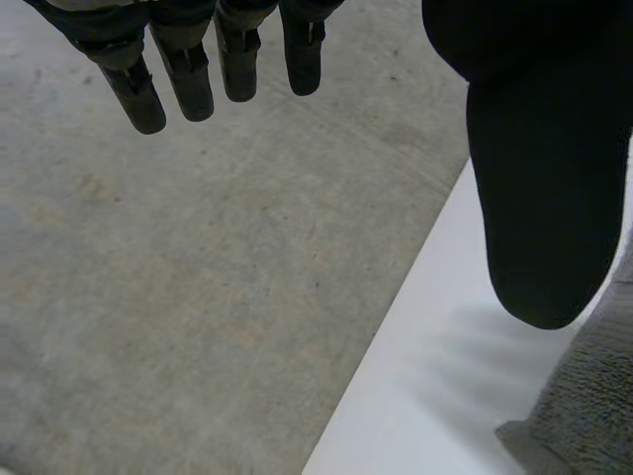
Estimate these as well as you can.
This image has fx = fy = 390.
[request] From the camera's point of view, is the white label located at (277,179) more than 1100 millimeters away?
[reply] not visible
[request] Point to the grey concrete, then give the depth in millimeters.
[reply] (179,298), 484 millimeters
